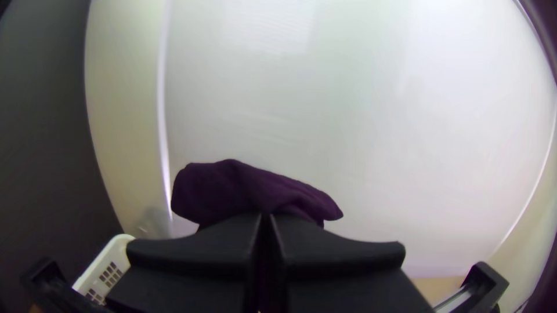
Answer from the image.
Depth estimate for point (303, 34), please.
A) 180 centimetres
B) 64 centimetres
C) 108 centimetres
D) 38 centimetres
D) 38 centimetres
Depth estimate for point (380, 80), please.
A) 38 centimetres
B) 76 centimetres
A) 38 centimetres
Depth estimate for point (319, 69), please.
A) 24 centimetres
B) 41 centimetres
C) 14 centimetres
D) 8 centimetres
B) 41 centimetres
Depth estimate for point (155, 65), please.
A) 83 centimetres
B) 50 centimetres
B) 50 centimetres
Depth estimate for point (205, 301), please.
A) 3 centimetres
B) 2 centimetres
A) 3 centimetres
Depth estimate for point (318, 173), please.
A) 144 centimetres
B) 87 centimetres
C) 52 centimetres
C) 52 centimetres
